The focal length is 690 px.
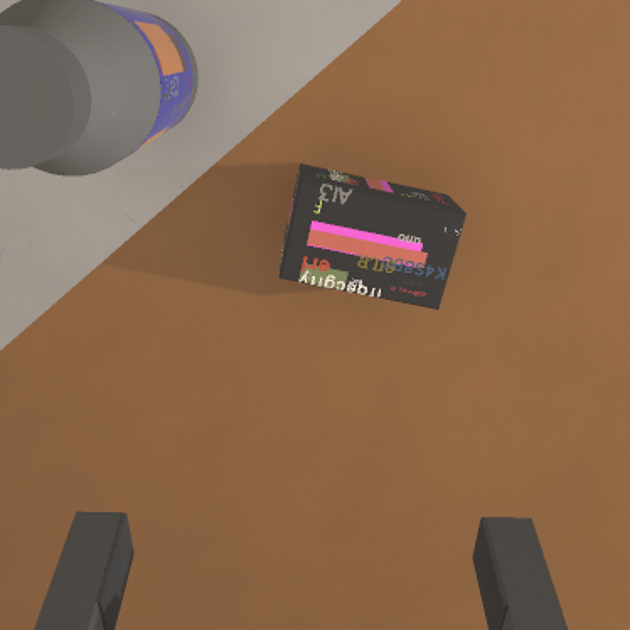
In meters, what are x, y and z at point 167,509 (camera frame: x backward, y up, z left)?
(-0.337, -0.093, 0.071)

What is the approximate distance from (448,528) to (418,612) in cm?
5.3

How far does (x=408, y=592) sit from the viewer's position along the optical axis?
358mm

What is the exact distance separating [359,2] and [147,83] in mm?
114

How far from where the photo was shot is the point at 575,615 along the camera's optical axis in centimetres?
36.6

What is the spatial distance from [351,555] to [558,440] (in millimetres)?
115

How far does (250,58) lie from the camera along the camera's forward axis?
26.0 centimetres

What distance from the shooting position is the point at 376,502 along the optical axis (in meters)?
0.338

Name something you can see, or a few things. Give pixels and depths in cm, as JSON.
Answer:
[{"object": "bottle", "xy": [64, 88], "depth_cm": 14.2}, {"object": "box", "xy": [369, 236], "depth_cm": 25.1}]

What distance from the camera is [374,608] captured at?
362 millimetres

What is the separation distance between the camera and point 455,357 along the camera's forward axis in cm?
31.0

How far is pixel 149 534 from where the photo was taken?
1.122 feet

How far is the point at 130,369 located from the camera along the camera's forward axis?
1.013 ft

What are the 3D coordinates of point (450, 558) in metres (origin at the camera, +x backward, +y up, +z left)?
(-0.351, -0.121, -0.067)
